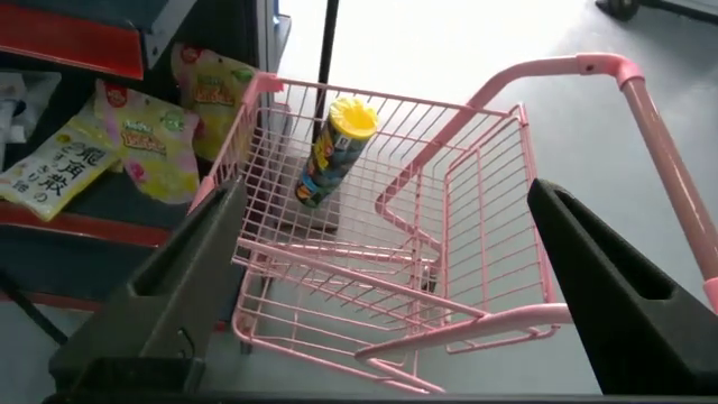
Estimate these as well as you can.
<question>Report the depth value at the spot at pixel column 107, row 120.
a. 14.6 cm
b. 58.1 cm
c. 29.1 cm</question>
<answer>b.</answer>
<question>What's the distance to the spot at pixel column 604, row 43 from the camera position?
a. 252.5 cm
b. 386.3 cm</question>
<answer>a.</answer>
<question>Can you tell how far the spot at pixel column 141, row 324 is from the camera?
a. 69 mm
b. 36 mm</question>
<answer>a.</answer>
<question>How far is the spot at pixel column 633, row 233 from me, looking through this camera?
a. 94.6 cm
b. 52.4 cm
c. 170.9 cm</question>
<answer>c.</answer>
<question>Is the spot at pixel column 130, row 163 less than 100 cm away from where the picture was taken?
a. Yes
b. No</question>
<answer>a.</answer>
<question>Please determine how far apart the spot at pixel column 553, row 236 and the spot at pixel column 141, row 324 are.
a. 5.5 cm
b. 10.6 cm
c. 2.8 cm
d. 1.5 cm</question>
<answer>b.</answer>
